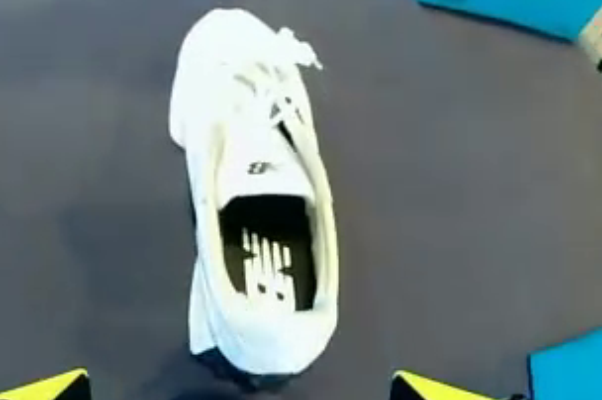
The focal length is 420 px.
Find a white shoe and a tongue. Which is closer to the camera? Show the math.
White shoe: at (264, 276), depth ≈ 26.3 cm
Tongue: at (260, 165), depth ≈ 22.1 cm
Depths: 22.1 < 26.3
Answer: tongue
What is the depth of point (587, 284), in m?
0.314
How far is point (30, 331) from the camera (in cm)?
27.3
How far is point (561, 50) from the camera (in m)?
0.435
